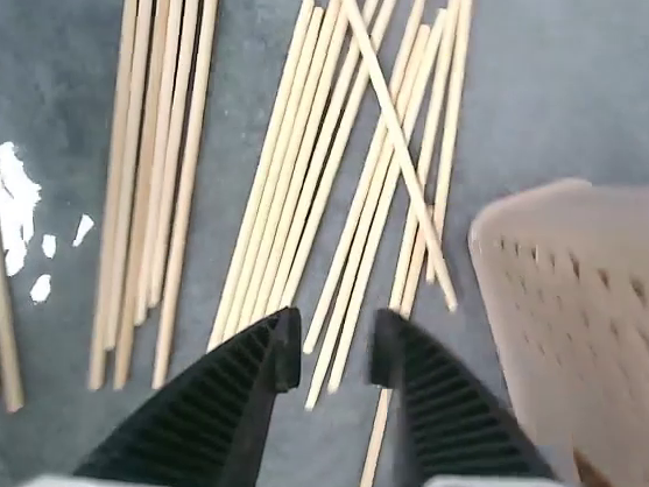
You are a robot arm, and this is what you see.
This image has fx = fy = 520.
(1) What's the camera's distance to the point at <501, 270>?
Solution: 9.5 inches.
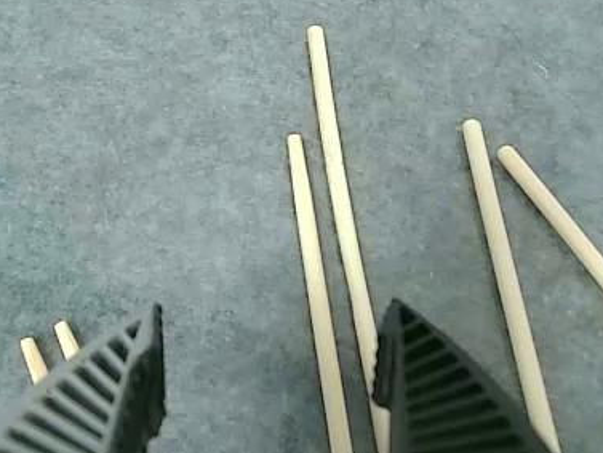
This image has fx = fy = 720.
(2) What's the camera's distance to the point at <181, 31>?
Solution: 9.7 inches.
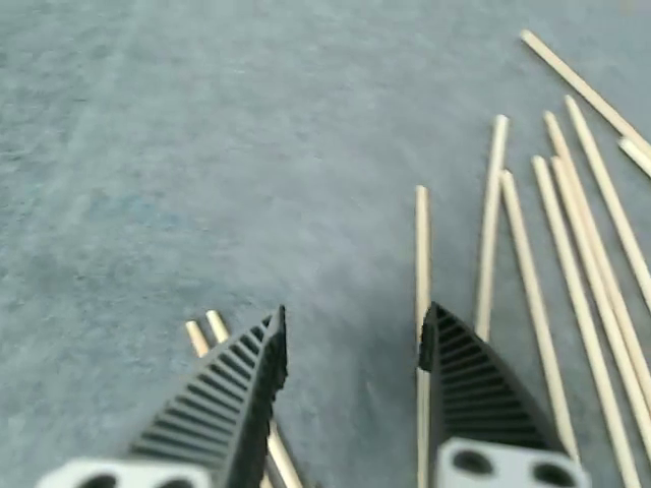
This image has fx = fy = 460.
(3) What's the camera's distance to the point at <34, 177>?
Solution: 9.5 inches.
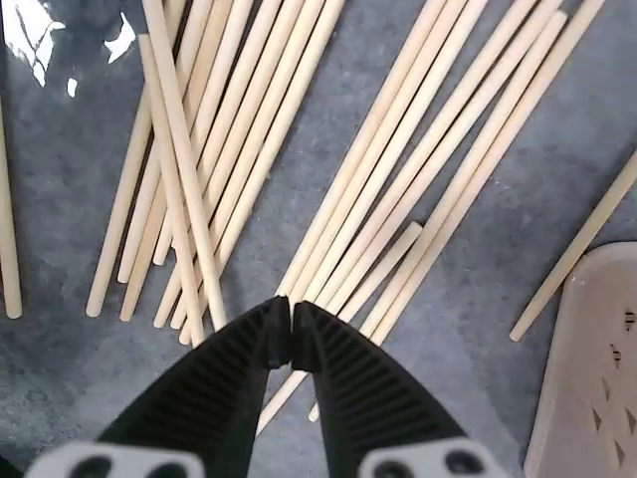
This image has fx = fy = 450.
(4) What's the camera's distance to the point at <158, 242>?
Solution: 7.2 inches.
